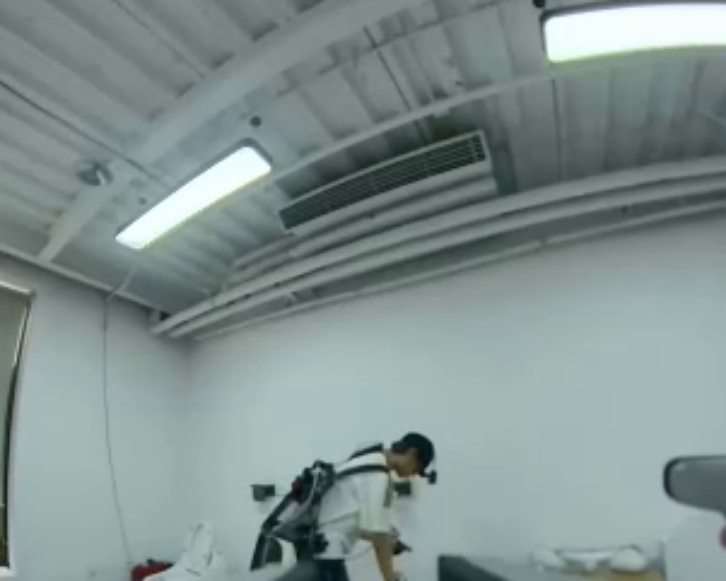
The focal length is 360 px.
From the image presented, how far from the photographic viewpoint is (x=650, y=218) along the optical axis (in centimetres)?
189.1

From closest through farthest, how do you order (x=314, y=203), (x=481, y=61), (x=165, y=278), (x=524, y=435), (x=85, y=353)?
(x=481, y=61), (x=524, y=435), (x=314, y=203), (x=85, y=353), (x=165, y=278)

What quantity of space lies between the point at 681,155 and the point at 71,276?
4335mm

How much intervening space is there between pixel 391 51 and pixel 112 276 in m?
2.613

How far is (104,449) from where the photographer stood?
93.06 inches

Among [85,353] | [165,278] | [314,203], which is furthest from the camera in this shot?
[165,278]

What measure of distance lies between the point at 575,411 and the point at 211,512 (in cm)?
289.9

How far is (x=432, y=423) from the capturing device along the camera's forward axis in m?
2.113

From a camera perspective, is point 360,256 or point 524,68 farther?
point 360,256

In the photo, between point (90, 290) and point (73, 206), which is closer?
point (73, 206)

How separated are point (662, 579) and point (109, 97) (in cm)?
322.3

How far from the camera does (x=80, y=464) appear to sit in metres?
2.162

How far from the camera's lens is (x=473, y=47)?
1.521 meters

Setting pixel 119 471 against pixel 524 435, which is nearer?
pixel 524 435

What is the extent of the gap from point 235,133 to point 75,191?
1.152 metres

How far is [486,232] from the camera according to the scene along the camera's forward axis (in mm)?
2125

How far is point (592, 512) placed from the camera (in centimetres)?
151.0

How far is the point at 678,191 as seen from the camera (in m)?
1.674

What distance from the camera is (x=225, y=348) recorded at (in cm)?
320.6

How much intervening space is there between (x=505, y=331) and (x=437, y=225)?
0.758m

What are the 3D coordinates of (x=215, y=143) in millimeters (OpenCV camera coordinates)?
(-784, -818, 1924)

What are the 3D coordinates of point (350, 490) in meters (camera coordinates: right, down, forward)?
(-0.054, 0.846, 1.395)

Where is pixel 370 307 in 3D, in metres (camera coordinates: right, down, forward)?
(0.053, 0.119, 2.660)
